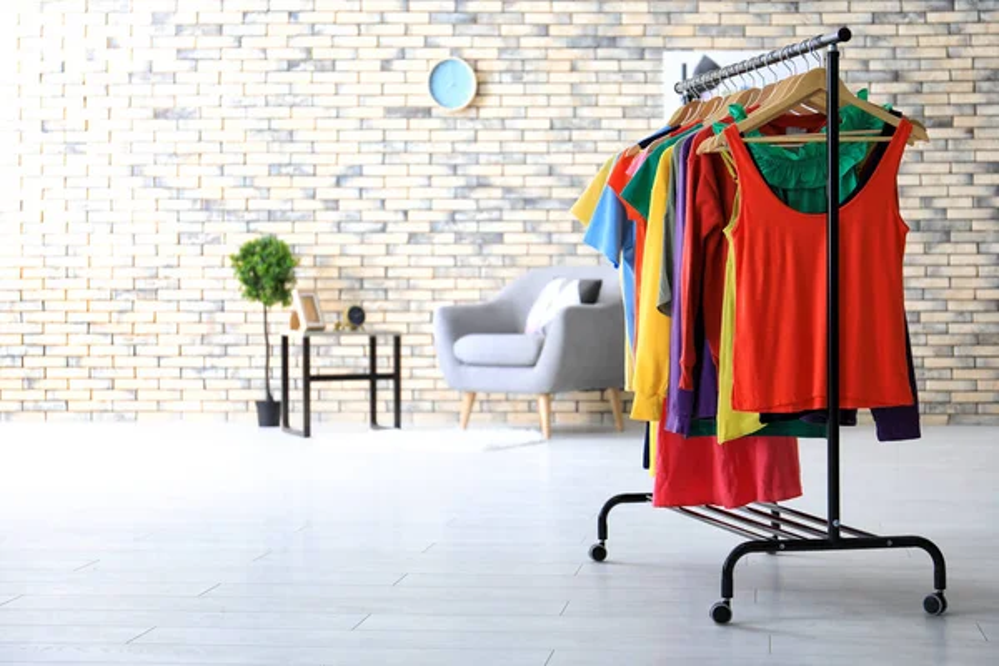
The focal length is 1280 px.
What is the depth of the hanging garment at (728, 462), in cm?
291.0
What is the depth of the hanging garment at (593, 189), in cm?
315.2
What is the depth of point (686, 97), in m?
3.244
